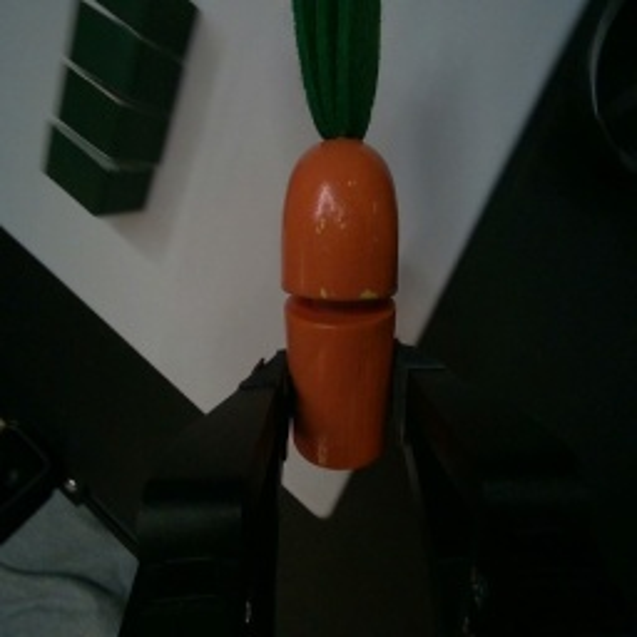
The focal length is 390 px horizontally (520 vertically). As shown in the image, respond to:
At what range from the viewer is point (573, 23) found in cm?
17.0

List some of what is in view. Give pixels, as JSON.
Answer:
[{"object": "white sheet", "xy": [215, 237]}, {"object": "small orange carrot", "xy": [342, 289]}]

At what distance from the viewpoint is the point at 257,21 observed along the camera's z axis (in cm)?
20.4

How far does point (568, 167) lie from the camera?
180 mm

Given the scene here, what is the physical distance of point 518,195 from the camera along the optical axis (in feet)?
0.617

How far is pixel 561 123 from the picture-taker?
0.178 meters

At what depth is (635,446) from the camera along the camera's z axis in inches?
7.60
